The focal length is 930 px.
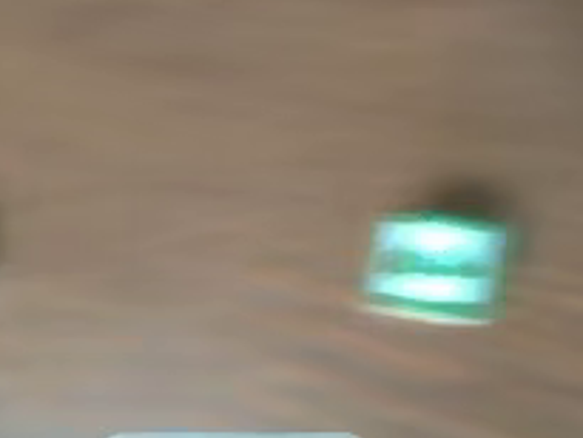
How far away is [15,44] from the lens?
339mm

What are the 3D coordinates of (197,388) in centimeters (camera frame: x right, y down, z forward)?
(-3.2, 5.8, 31.1)

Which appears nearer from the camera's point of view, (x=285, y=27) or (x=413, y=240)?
(x=413, y=240)

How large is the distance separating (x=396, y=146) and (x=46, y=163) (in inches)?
4.88

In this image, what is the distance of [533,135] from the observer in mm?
310

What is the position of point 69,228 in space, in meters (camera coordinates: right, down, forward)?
(-0.079, 0.004, 0.325)

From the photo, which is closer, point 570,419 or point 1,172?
point 570,419

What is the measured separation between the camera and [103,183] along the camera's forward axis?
12.84 inches

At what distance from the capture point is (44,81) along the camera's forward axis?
33.5 centimetres

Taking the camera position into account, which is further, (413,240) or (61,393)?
(61,393)

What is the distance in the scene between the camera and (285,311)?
31.1 centimetres

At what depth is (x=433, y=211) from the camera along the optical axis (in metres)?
0.31

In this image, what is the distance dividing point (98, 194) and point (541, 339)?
0.16 m

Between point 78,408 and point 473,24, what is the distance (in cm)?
18.7

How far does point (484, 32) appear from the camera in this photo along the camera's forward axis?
31.7 centimetres

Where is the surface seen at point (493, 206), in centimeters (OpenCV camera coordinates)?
(6.5, -0.4, 30.8)

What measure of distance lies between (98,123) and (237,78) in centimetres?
5.2

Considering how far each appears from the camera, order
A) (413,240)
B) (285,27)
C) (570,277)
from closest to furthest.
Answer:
1. (413,240)
2. (570,277)
3. (285,27)

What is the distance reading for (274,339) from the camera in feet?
1.02

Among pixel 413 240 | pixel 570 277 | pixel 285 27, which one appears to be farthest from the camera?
pixel 285 27

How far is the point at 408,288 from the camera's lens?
27.8cm

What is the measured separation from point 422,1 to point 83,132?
125 millimetres

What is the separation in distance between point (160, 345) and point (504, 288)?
0.12 meters
